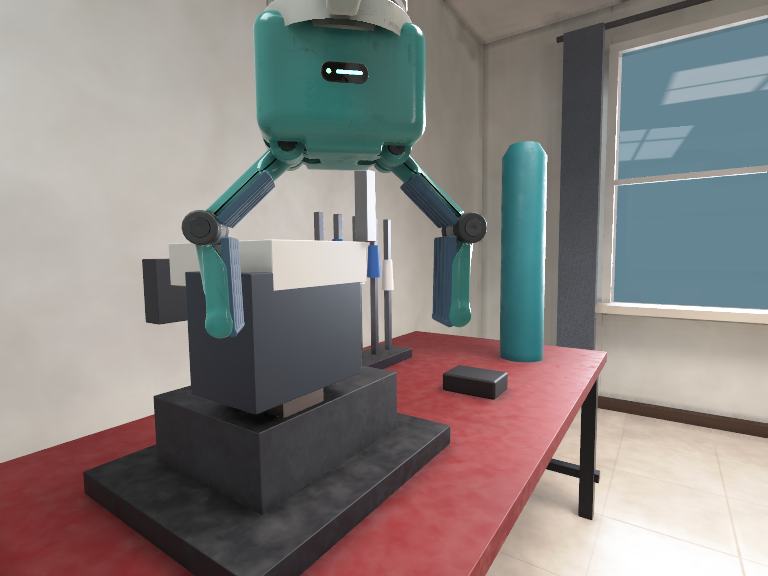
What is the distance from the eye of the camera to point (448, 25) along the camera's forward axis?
10.147ft

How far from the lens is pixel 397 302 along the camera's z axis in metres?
2.652

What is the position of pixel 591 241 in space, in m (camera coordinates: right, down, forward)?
(1.512, -0.339, 3.038)

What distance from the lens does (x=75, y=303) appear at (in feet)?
3.967

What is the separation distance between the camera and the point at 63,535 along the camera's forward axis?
2.252 ft

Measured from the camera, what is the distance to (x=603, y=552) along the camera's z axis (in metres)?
1.716

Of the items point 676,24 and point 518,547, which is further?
point 676,24

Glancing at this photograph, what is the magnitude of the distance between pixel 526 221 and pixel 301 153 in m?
1.630

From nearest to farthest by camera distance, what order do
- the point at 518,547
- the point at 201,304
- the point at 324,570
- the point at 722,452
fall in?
the point at 324,570, the point at 201,304, the point at 518,547, the point at 722,452

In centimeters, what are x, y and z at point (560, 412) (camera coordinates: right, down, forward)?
(50.2, 35.4, 118.6)

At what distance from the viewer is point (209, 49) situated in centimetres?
152.5

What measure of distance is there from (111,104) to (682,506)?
2.887 metres

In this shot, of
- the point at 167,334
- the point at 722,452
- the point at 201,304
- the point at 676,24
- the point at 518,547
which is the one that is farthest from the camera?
the point at 676,24

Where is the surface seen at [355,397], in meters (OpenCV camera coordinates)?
(-0.058, 0.223, 0.850)

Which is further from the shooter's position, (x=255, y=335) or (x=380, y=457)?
(x=380, y=457)

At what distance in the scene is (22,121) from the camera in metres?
1.096

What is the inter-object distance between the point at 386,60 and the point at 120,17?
1556 millimetres

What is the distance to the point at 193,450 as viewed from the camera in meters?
0.759

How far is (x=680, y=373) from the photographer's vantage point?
302.7 centimetres

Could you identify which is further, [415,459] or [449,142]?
[449,142]

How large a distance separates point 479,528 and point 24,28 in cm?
159.2

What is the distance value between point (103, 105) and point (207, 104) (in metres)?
0.361

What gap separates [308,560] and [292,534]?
0.042 meters
